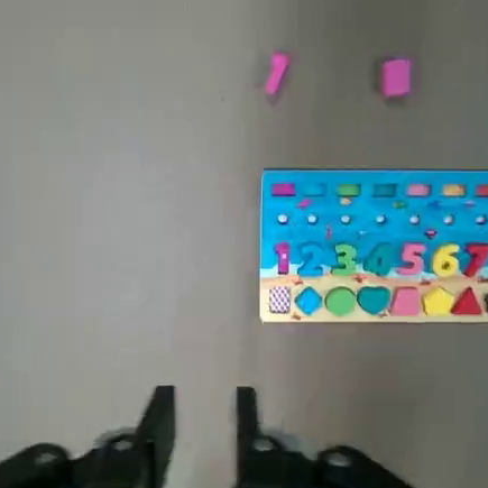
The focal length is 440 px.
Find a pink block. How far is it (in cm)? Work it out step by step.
Pixel: (396, 71)
Endpoints: (396, 60), (396, 95)
Size in the image = 95 - 60 = 35 px
True size ≈ 3.4 cm
Distance from the camera = focal length · true size / size in the image = 440 · 3.4 / 35 = 42.7 cm
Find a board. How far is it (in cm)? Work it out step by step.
Pixel: (364, 246)
Endpoints: (422, 171), (422, 321)
Size in the image = 321 - 171 = 150 px
True size ≈ 17.8 cm
Distance from the camera = focal length · true size / size in the image = 440 · 17.8 / 150 = 52.2 cm
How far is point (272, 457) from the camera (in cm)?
10.3
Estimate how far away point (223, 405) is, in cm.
56.2
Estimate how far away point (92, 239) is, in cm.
49.3
